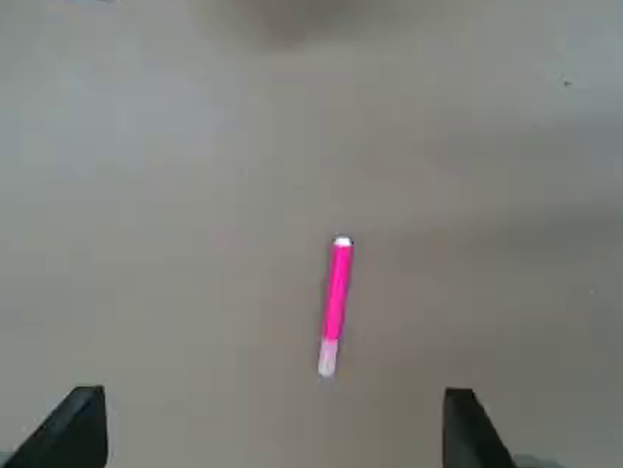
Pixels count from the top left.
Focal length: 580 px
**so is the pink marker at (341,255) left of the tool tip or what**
no

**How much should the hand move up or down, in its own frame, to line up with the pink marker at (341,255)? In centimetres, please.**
down by 3.6 centimetres

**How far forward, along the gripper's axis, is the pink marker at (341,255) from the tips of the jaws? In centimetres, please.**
36.8 centimetres

